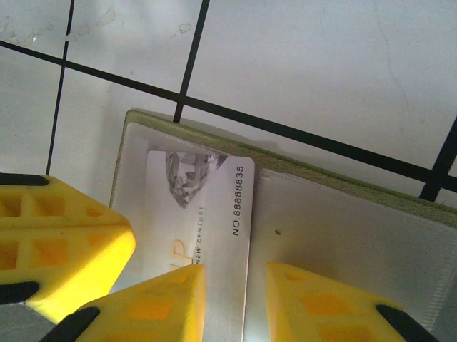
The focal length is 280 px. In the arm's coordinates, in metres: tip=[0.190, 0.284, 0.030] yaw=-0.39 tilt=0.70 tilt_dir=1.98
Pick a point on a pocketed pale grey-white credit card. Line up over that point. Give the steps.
Pocketed pale grey-white credit card: pixel (198, 194)
Going straight down, the gripper lands at: (252, 266)
Error right in the picture ~ -0.022 m
Error up in the picture ~ 0.027 m
Picture right, in the arm's axes = (cos(yaw), sin(yaw)) = (cos(-0.39), sin(-0.39)) = (0.925, -0.380)
Picture up, in the arm's axes = (-sin(yaw), cos(yaw)) = (0.380, 0.925)
Move = error right * picture right + error up * picture up = -0.022 * (0.925, -0.380) + 0.027 * (0.380, 0.925) = (-0.010, 0.033) m
New position = tip + move = (0.190, 0.284) + (-0.010, 0.033) = (0.180, 0.317) m
Length of the move = sqrt((-0.010)**2 + 0.033**2) = 0.034 m
Lined up before moving (within 0.02 m)? 0.034 >= 0.02, so no
